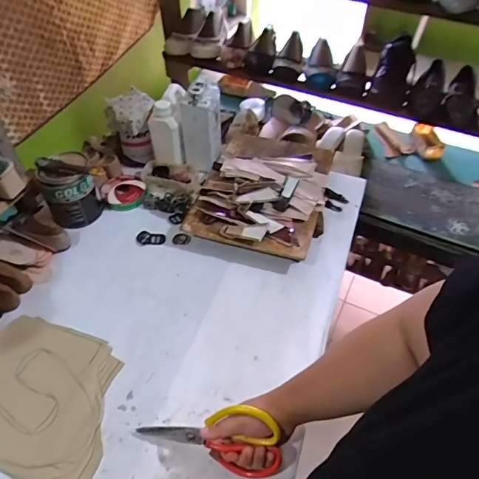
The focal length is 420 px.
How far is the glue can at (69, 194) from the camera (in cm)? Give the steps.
Endpoints: (58, 154), (82, 227)
True size ≈ 16.4 cm
Apparent size = √((82 − 58)² + (227 − 154)²) = 77 px
Distance from the camera = focal length × true size ÷ apparent size = 420 × 16.4 ÷ 77 = 89.5 cm
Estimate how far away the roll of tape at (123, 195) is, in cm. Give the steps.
Endpoints: (100, 191), (146, 191)
True size ≈ 10.5 cm
Apparent size = 146 − 100 = 46 px
Distance from the camera = focal length × true size ÷ apparent size = 420 × 10.5 ÷ 46 = 95.9 cm
